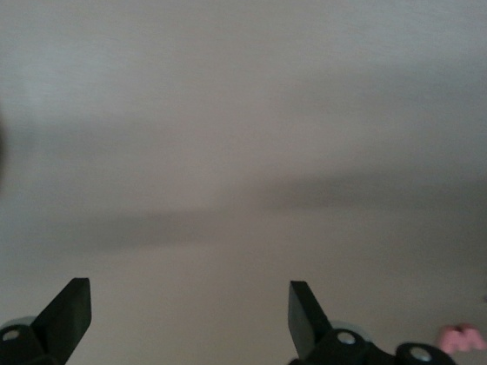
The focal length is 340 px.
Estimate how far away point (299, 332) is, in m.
0.131
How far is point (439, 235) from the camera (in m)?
0.295
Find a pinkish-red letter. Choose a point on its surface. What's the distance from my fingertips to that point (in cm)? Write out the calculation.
Where the fingertips would meet: at (190, 297), depth: about 16.4 cm
Pinkish-red letter: at (463, 336), depth: about 31.3 cm
Ahead = object depth - fingertip depth = 31.3 - 16.4 = 14.9 cm
Right of the fingertips: about 24.5 cm
Down from the fingertips: about 9.4 cm
Straight-line distance = sqrt(ahead^2 + right^2 + down^2) = sqrt(14.9^2 + 24.5^2 + 9.4^2) = 30.2 cm
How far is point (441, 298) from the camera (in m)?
0.311
